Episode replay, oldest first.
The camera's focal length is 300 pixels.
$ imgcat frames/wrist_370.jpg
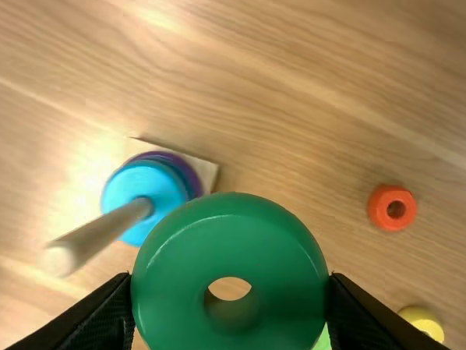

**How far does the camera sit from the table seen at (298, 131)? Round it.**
11 inches

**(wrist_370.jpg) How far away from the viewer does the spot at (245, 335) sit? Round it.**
3 inches

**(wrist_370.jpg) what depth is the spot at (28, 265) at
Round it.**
12 inches

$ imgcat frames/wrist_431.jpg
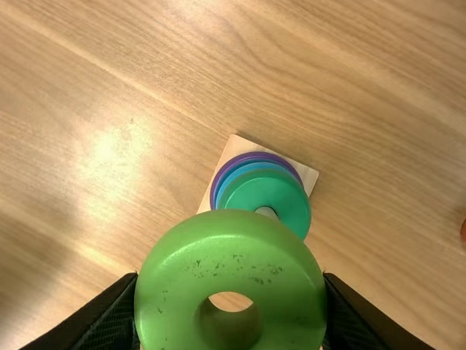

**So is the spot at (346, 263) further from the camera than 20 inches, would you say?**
nope

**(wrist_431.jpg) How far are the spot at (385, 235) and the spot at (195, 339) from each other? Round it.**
10 inches

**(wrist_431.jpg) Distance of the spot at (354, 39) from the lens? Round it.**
10 inches

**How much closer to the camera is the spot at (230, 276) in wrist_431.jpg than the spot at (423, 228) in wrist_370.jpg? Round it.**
9 inches

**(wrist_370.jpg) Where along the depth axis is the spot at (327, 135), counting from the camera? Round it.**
11 inches

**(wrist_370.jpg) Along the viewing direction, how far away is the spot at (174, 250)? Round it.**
3 inches

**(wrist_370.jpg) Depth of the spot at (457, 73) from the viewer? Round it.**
11 inches

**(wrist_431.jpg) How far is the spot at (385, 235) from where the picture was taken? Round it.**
11 inches

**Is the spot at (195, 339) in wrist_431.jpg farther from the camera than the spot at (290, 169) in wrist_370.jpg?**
nope

